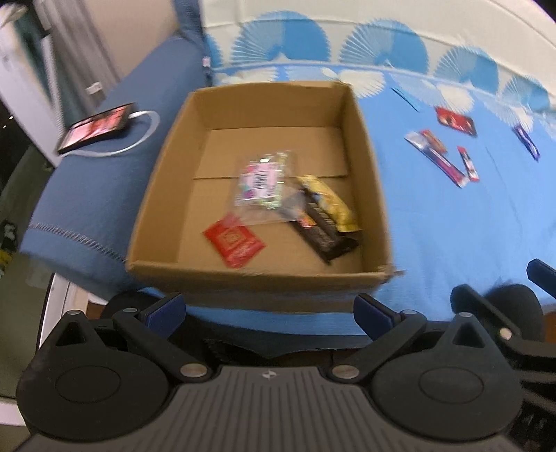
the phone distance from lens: 32.5 cm
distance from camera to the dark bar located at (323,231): 33.8 cm
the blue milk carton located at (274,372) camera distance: no blue milk carton in this image
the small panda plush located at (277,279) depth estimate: not visible
